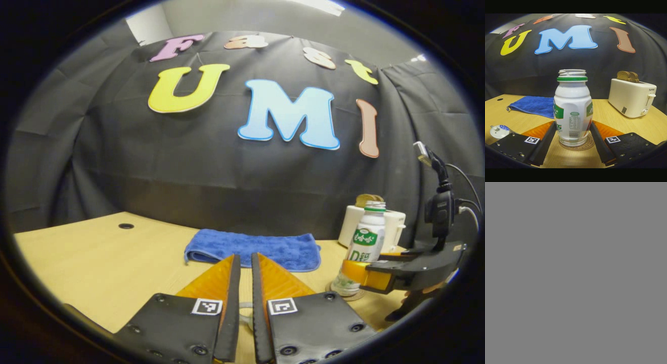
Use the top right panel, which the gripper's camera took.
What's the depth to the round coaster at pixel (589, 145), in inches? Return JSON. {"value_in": 5.0}
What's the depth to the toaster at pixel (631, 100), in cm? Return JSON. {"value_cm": 20.5}
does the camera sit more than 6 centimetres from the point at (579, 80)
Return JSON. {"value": true}
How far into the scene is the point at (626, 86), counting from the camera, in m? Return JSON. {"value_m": 0.232}
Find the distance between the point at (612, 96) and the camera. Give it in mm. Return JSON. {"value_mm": 343}
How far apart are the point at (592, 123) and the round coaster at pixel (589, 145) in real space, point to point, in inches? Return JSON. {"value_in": 2.9}
